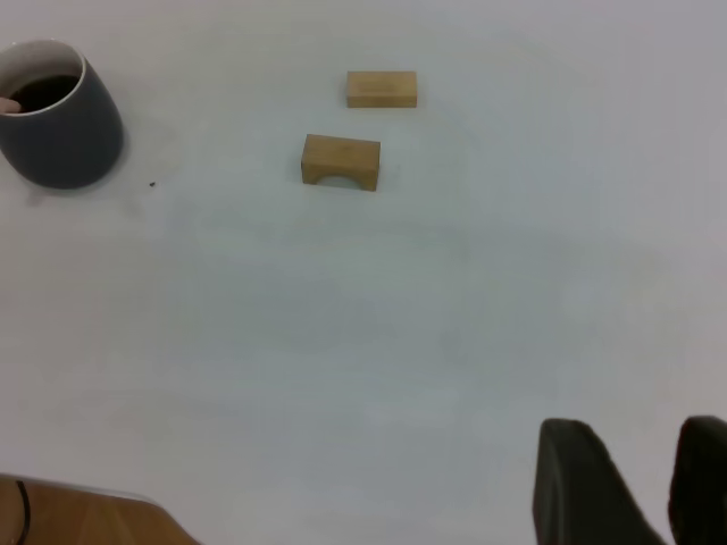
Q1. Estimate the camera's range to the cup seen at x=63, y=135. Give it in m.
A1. Close to 0.513 metres.

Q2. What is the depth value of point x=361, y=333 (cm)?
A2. 50.8 centimetres from the camera.

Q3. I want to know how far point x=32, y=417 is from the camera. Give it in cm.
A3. 47.5 centimetres.

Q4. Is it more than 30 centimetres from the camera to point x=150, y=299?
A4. yes

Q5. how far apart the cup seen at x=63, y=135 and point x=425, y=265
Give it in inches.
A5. About 11.3 inches.

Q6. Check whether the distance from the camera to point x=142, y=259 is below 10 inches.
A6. no

